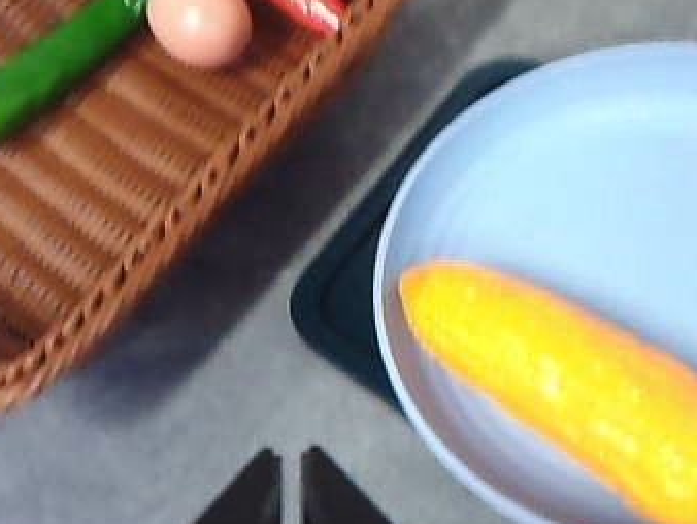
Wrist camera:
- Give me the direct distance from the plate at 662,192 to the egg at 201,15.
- Roughly 213 millimeters.
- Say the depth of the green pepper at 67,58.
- I'd estimate 440 millimeters.
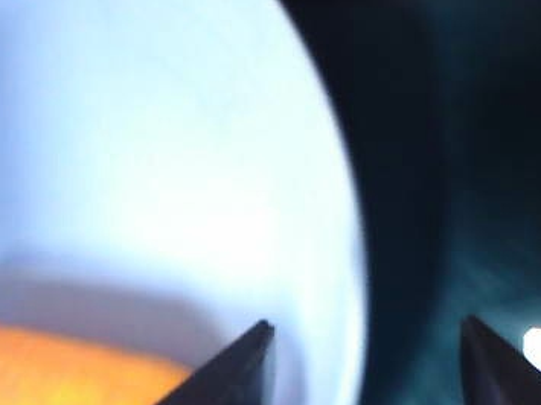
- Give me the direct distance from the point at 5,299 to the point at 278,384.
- Roughly 116 millimeters.
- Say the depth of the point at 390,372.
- I'd estimate 173 millimeters.
